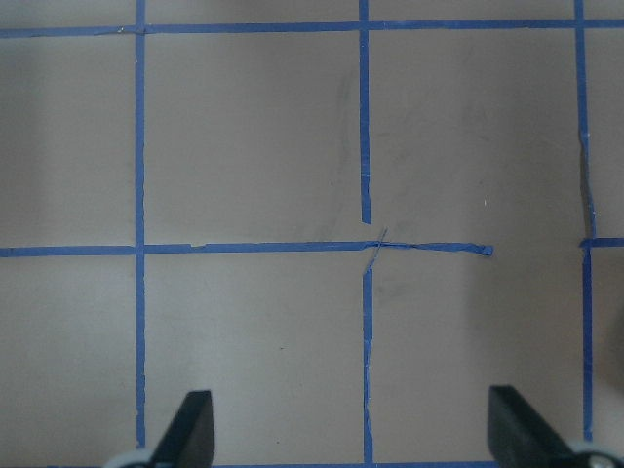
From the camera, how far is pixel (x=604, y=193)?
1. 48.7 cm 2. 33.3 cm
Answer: 1
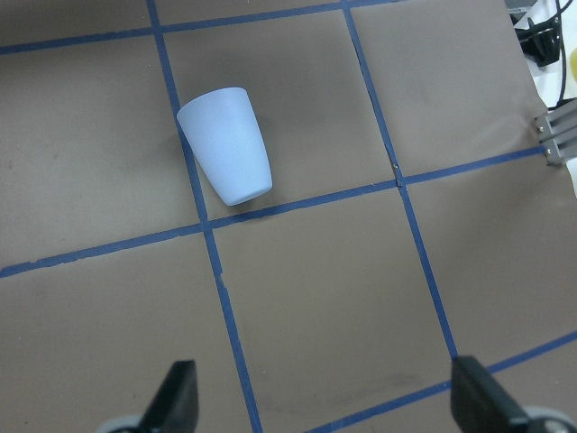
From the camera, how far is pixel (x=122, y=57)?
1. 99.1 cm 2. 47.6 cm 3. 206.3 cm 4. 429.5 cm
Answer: 2
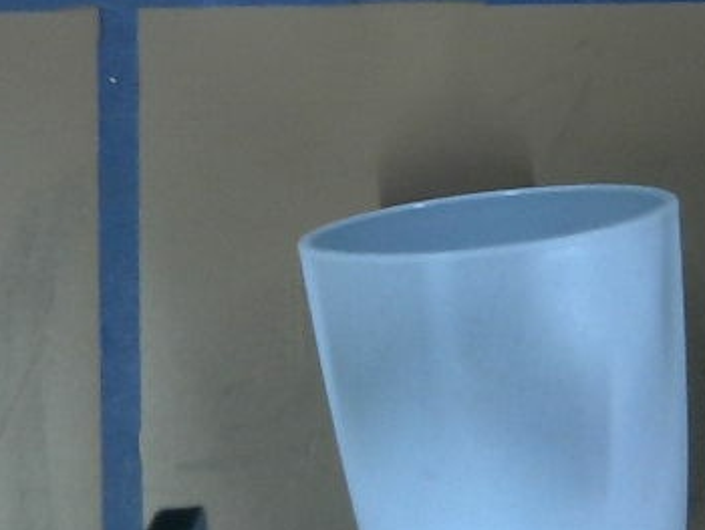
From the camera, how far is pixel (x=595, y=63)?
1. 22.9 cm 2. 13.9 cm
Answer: 1
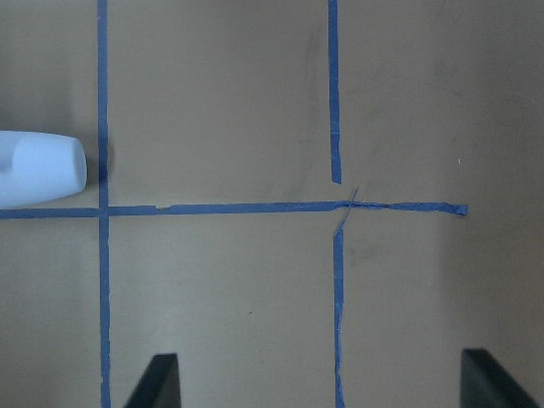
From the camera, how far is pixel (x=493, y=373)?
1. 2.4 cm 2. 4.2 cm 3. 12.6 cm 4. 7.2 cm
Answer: 3
